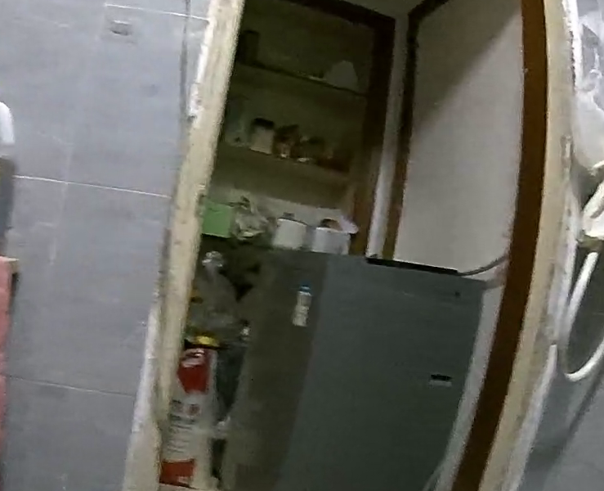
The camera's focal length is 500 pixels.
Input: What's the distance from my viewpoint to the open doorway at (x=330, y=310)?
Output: Approximately 1154 mm.
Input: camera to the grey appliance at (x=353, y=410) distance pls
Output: The camera is 1175 mm from the grey appliance at (x=353, y=410).
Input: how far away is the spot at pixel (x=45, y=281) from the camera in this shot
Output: About 642 mm from the camera.
